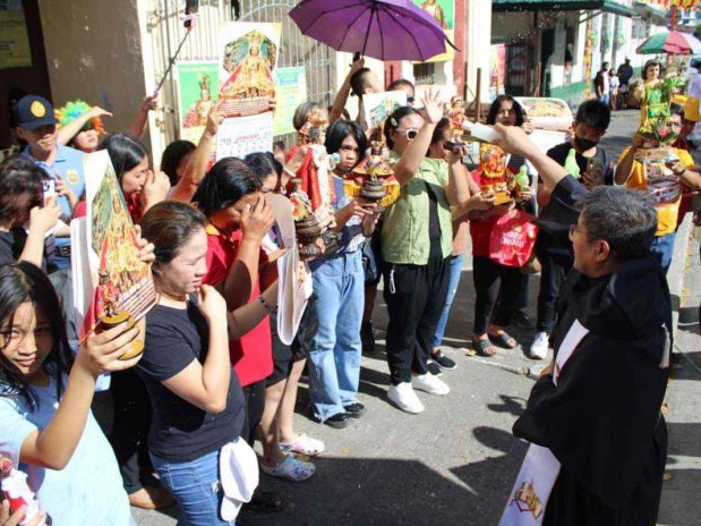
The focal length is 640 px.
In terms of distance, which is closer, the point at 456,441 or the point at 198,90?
the point at 456,441

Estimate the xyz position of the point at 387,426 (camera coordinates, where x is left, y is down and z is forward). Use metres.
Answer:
(-0.24, 1.04, 4.02)

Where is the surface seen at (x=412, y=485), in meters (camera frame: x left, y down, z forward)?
(-0.34, 1.21, 3.44)

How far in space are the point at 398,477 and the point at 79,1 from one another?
4.93 metres

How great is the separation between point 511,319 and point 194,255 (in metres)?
4.06

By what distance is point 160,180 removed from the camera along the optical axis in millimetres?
3277

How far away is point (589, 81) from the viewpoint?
28.3 meters

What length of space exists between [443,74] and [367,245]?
367 inches

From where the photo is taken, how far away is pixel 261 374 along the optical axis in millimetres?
2830

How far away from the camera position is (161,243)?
209 cm

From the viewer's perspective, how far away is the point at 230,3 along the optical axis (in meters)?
6.36

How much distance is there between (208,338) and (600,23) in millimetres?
34056

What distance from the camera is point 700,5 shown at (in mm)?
20754

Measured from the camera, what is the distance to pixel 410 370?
4.31 m

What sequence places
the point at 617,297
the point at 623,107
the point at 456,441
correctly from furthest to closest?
the point at 623,107 → the point at 456,441 → the point at 617,297

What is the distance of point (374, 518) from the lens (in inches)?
126

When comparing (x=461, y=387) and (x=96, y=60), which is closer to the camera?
(x=461, y=387)

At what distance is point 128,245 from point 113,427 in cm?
197

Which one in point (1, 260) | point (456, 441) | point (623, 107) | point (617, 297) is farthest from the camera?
point (623, 107)

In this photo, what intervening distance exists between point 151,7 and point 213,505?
15.2 feet

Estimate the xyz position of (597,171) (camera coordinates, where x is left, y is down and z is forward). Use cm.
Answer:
(-175, -65, 452)

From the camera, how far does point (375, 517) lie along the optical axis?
320cm
